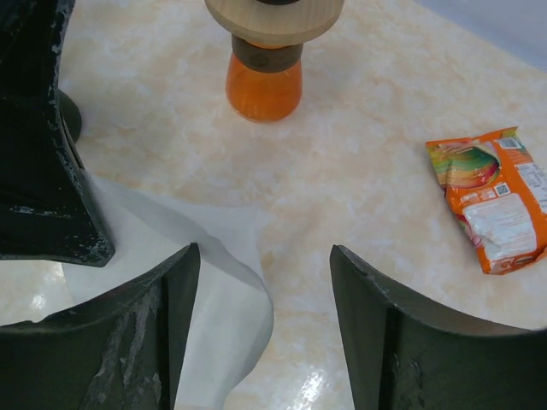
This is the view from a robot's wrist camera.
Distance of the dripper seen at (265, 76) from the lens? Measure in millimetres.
around 326 mm
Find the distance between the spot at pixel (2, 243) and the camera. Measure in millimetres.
around 129 mm
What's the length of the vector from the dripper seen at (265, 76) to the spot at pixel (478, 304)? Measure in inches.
around 12.4 in
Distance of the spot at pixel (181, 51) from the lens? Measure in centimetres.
around 41.4 cm
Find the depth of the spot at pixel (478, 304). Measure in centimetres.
around 33.9 cm
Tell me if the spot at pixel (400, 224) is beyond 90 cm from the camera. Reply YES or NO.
NO
